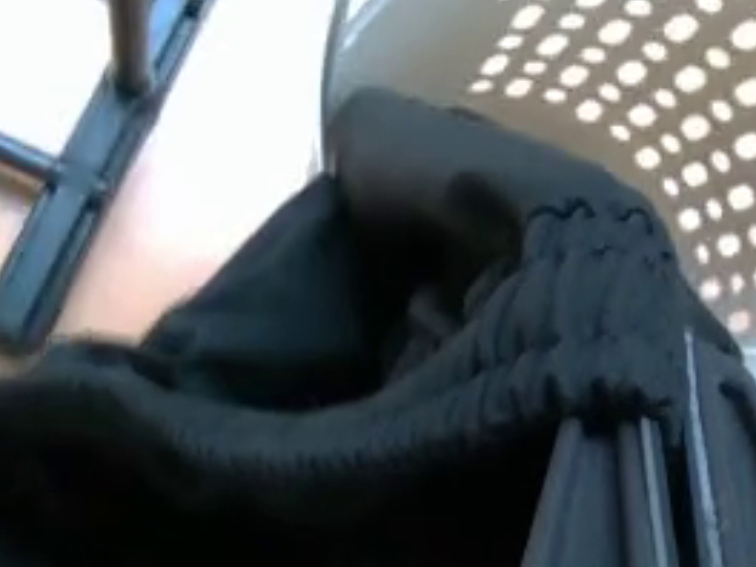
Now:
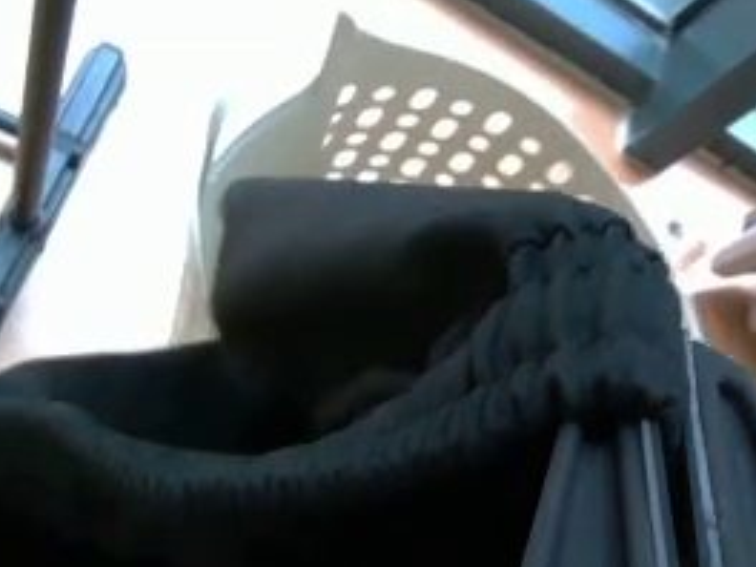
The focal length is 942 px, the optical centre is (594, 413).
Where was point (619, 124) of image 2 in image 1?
out of view
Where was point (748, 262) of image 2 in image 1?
out of view
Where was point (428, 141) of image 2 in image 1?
out of view
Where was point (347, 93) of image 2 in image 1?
out of view
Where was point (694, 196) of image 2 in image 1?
out of view
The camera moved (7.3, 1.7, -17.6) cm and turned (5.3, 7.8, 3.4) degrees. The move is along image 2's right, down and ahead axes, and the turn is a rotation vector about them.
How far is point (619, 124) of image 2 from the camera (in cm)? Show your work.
Same point in image 1: out of view, so can't triangulate
Depth by eye ≈ 103.9 cm
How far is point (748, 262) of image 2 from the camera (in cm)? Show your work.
Same point in image 1: out of view, so can't triangulate
Depth by eye ≈ 111.5 cm
